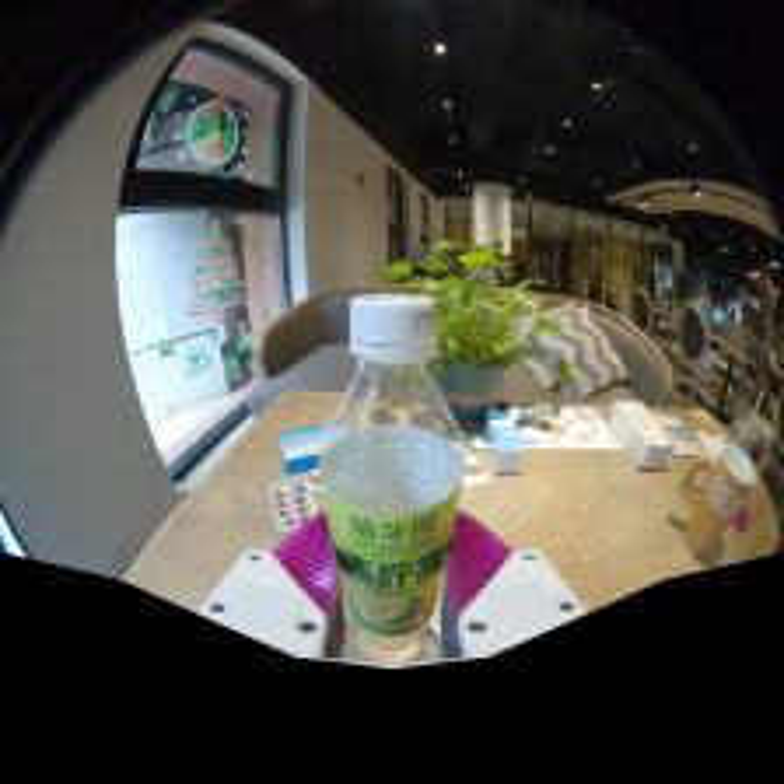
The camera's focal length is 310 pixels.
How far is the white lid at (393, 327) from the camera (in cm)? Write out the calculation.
Real span ≈ 2.0 cm
Edge pixels: (393, 295), (393, 362)
Span in pixels = 362 - 295 = 67 px
Depth = focal length · real span / span in pixels = 310 · 2.0 / 67 = 9.3 cm
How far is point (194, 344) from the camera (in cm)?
102.1
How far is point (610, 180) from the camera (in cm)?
307.5
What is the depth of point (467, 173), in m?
4.118
